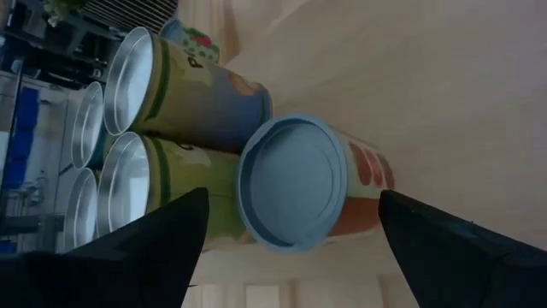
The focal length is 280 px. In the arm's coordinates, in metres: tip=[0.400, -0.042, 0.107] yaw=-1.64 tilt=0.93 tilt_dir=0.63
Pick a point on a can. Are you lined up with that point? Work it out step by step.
Can: at (314, 174)
Where the gripper would land if it went straight down: (322, 208)
Gap right in the picture: about -0.004 m
Gap up in the picture: about 0.016 m
Picture right, in the arm's axes = (cos(yaw), sin(yaw)) = (cos(-1.64), sin(-1.64)) = (-0.069, -0.998)
Picture up, in the arm's axes = (-sin(yaw), cos(yaw)) = (0.998, -0.069)
Move = gap right * picture right + gap up * picture up = -0.004 * (-0.069, -0.998) + 0.016 * (0.998, -0.069) = (0.016, 0.003) m
Goal = tip + move = (0.400, -0.042) + (0.016, 0.003) = (0.416, -0.039) m
Length of the move = sqrt(0.016^2 + 0.003^2) = 0.016 m
Lined up (within 0.02 m)? 0.016 < 0.02, so yes
